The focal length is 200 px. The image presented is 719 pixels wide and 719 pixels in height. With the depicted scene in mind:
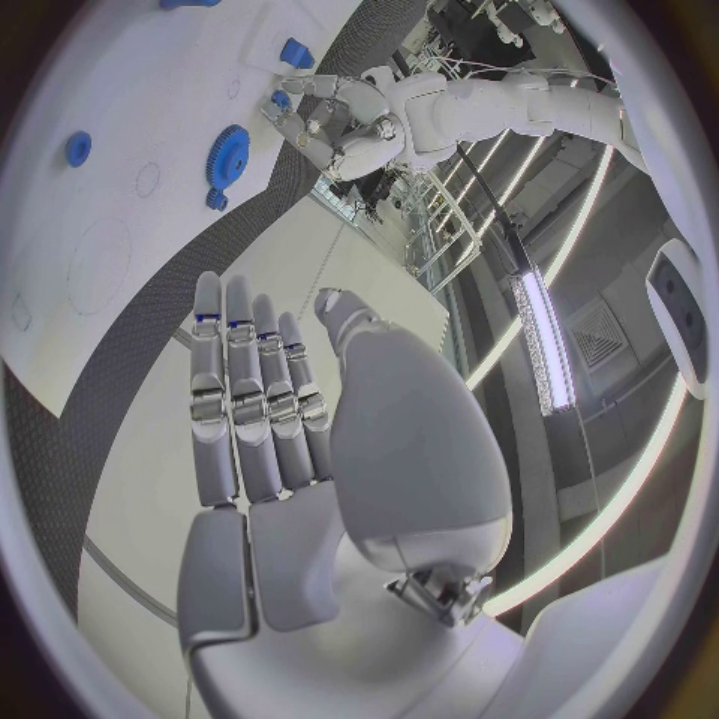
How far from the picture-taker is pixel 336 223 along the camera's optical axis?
3.184 ft

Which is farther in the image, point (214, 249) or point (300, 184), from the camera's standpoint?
point (300, 184)

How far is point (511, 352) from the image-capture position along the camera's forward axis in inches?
64.50

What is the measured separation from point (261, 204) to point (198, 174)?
0.218 metres

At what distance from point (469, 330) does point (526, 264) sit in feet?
5.866

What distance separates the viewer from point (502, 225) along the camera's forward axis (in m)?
0.508

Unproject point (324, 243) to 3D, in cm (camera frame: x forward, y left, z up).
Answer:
(96.5, 14.4, 46.7)

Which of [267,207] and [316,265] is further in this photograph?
[316,265]

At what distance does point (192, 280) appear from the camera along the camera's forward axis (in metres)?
0.234

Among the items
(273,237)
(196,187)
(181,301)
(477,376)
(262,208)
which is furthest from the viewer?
(477,376)

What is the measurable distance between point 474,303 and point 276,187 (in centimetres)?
238.9

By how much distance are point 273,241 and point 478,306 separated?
217.9 centimetres

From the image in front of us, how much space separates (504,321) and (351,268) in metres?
1.748

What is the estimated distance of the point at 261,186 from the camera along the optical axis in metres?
0.272

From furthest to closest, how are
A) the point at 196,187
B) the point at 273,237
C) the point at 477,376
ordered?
the point at 477,376 > the point at 273,237 > the point at 196,187

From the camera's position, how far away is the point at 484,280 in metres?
2.038

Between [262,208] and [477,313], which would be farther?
[477,313]

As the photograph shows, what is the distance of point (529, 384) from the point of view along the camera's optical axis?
4.620 ft

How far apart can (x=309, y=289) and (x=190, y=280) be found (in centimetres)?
77.0

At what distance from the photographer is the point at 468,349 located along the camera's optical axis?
202.8 centimetres

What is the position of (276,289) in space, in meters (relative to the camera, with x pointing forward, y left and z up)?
(0.925, 0.371, 0.265)

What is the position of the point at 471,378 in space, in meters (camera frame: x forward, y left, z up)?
(1.794, -1.166, -0.162)

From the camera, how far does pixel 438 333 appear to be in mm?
1244
